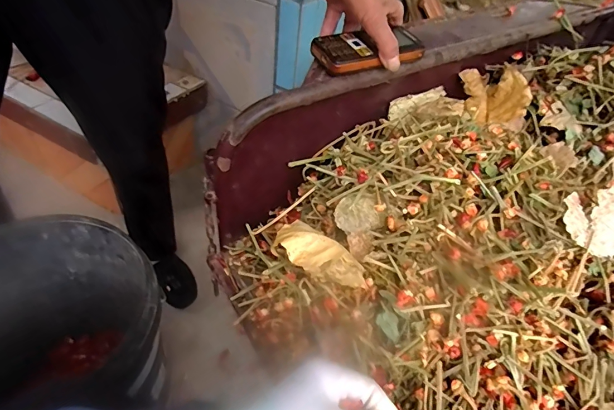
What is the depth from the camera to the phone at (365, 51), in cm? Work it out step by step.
Opposite edges: (314, 58), (420, 40)
Physical size parallel to the image plane ≈ 12.4 cm
Size in the image = √((420 - 314)² + (58 - 40)²) = 108 px
Focal length ≈ 390 px
Depth = focal length × physical size / size in the image = 390 × 12.4 / 108 = 44.8 cm
